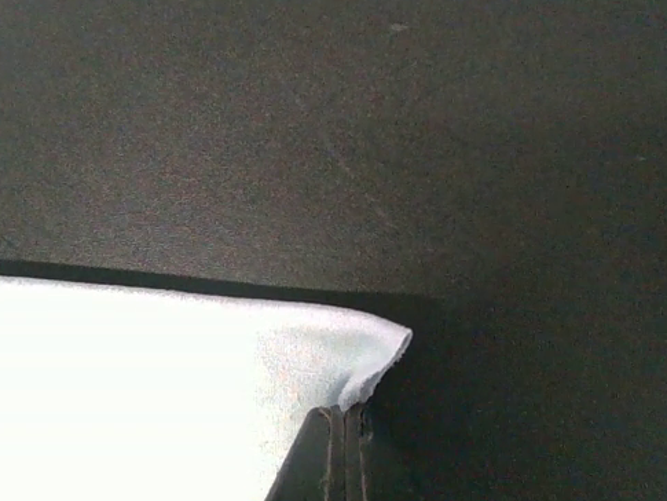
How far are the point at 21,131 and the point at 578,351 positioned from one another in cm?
11.2

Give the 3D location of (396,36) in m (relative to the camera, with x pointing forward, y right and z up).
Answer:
(0.092, 0.011, 0.036)

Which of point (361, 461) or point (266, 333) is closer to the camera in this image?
point (361, 461)

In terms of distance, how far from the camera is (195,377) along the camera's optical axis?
10.0cm

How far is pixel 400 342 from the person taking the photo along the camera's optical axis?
0.094 meters

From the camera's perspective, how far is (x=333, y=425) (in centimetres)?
8.9

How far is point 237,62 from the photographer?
0.318ft

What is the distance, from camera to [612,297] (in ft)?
0.290

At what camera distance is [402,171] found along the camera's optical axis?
93 mm

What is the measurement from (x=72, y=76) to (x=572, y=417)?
0.364 feet

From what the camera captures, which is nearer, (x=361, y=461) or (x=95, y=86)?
(x=361, y=461)

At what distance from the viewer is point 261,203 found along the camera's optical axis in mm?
98

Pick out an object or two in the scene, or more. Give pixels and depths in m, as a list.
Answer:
- cloth (101, 427): 0.104 m

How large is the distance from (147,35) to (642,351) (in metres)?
0.103

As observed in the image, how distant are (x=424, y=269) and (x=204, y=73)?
0.053m

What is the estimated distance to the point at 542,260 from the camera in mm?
90

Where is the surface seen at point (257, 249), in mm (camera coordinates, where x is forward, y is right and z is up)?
(99, -14, 0)

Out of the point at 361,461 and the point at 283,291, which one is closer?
the point at 361,461
